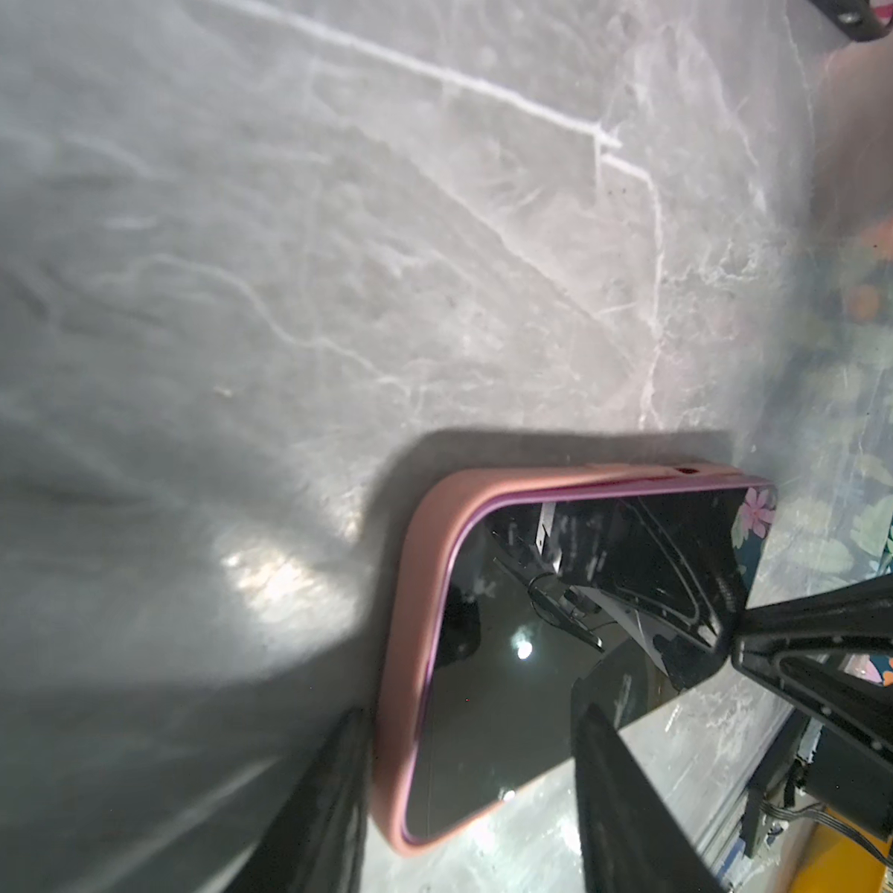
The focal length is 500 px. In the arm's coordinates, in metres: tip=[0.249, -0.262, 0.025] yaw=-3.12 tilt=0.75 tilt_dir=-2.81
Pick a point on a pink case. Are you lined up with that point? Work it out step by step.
Pink case: at (469, 494)
Where the gripper would land if it went straight down: (467, 731)
Error right in the image ≈ 0.002 m
Error up in the image ≈ 0.044 m
Image right, in the arm's axes = (cos(yaw), sin(yaw)) = (cos(-3.12), sin(-3.12)) = (-1.000, -0.022)
Image up, in the arm's axes = (-sin(yaw), cos(yaw)) = (0.022, -1.000)
Move = error right × image right + error up × image up = 0.002 × (-1.000, -0.022) + 0.044 × (0.022, -1.000) = (-0.001, -0.044) m
New position = tip + move = (0.249, -0.262) + (-0.001, -0.044) = (0.248, -0.306) m
Distance to move = √((-0.001)² + (-0.044)²) = 0.044 m
Lined up (within 0.02 m)? 0.044 ≥ 0.02, so no
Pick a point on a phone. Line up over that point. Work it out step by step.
Phone: at (574, 578)
Where the gripper would land if it went straight down: (467, 731)
Error right in the image ≈ 0.029 m
Error up in the image ≈ 0.020 m
Image right, in the arm's axes = (cos(yaw), sin(yaw)) = (cos(-3.12), sin(-3.12)) = (-1.000, -0.022)
Image up, in the arm's axes = (-sin(yaw), cos(yaw)) = (0.022, -1.000)
Move = error right × image right + error up × image up = 0.029 × (-1.000, -0.022) + 0.020 × (0.022, -1.000) = (-0.029, -0.021) m
New position = tip + move = (0.249, -0.262) + (-0.029, -0.021) = (0.220, -0.283) m
Distance to move = √((-0.029)² + (-0.021)²) = 0.036 m
Lined up before moving (within 0.02 m)? 0.036 ≥ 0.02, so no
